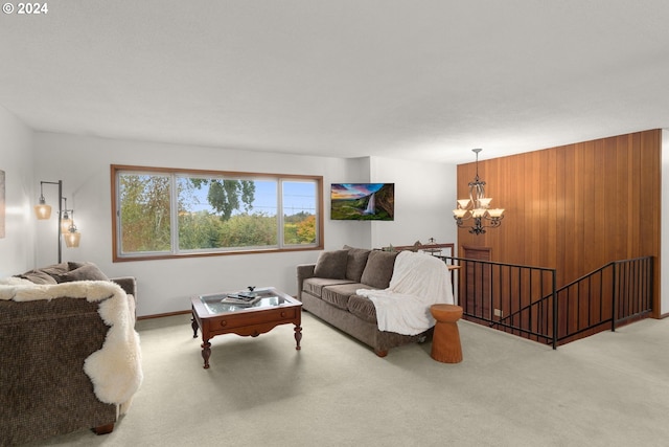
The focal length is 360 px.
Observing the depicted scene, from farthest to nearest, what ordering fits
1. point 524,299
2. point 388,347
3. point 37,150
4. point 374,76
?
point 524,299, point 37,150, point 388,347, point 374,76

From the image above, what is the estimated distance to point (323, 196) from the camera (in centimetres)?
604

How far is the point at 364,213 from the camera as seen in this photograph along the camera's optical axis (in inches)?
234

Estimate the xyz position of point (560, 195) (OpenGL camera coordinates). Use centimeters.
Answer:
(342, 43, -538)

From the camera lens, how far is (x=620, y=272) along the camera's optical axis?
4.66 metres

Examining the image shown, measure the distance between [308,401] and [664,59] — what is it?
3.44 m

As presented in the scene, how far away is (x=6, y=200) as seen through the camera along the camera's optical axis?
3445 mm

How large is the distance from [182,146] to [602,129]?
544 cm

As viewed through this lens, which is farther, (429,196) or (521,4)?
(429,196)

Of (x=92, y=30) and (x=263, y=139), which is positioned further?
(x=263, y=139)

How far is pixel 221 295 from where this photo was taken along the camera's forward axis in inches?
160

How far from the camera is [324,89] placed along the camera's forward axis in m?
2.99

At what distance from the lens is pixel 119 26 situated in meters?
1.99

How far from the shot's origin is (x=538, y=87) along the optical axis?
2.94 meters

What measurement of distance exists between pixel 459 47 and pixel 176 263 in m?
4.36

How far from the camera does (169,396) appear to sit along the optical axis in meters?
2.70

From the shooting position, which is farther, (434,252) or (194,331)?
(434,252)

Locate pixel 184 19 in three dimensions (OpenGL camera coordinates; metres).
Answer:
(-0.81, 1.10, -1.92)

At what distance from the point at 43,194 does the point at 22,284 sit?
7.79ft

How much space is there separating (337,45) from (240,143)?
3045 mm

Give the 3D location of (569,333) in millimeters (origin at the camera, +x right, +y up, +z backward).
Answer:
(3460, -1618, -5242)

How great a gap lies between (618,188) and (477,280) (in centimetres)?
269

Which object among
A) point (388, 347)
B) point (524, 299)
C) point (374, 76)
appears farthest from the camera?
point (524, 299)
